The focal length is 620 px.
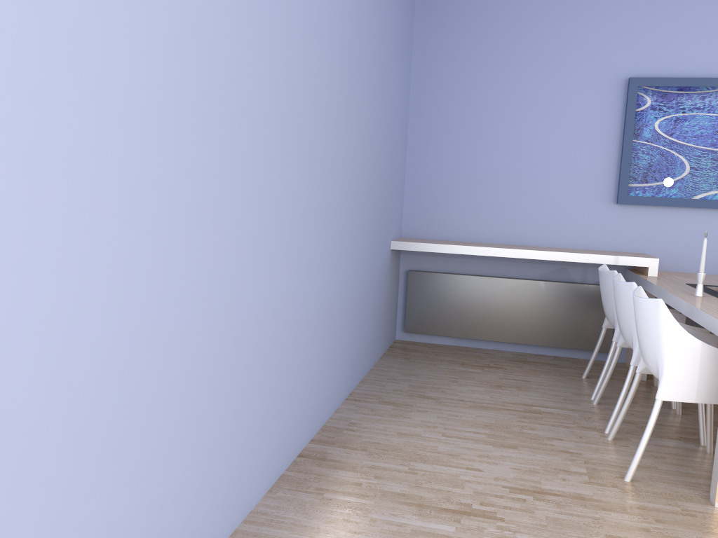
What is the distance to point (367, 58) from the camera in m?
3.44

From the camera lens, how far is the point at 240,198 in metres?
1.96

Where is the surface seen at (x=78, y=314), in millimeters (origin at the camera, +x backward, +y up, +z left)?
(-1255, -93, 566)

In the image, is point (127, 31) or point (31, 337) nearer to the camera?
point (31, 337)

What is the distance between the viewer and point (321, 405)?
3068 mm

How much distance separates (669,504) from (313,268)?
5.71 feet

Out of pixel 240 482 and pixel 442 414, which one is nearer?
pixel 240 482

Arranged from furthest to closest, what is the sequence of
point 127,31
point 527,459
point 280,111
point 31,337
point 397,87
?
point 397,87 > point 527,459 > point 280,111 > point 127,31 > point 31,337

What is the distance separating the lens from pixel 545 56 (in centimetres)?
463

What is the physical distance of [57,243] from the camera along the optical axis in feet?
3.87

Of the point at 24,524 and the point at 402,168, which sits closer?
the point at 24,524

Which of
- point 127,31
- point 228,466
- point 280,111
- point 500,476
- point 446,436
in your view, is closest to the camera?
point 127,31

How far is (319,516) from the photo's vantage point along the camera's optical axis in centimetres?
224

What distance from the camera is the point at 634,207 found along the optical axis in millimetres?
4587

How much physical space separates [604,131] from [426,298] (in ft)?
5.98

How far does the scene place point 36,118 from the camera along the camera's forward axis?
1.11 meters

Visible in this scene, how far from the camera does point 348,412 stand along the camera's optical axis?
11.0ft

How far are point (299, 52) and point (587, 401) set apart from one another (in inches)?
104

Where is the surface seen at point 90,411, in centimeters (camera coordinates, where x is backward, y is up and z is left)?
(-132, -30, 57)

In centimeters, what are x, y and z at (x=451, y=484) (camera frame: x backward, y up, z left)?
(-255, -88, -38)

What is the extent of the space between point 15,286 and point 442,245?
11.9 feet

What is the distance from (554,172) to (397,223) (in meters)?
1.25

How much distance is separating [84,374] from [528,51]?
4252mm
